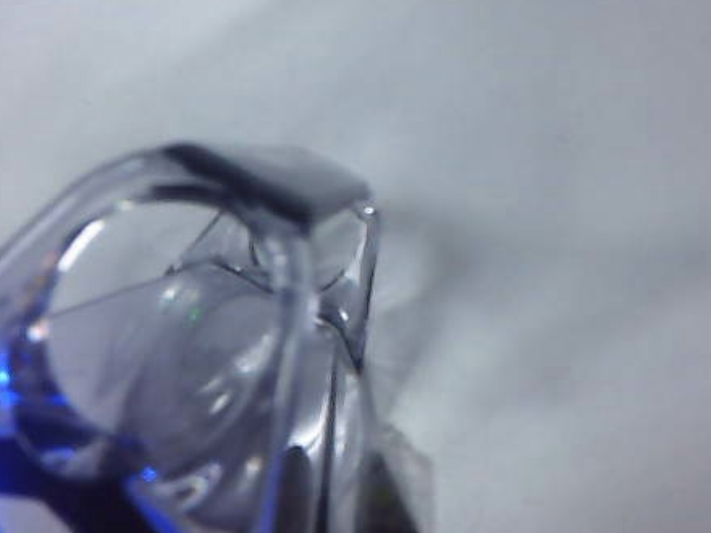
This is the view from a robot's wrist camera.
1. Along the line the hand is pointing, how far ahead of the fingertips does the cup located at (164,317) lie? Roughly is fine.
6 cm.
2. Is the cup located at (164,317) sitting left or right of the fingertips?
Left.
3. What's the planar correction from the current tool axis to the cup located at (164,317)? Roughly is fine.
Left by 4 cm / down by 3 cm.
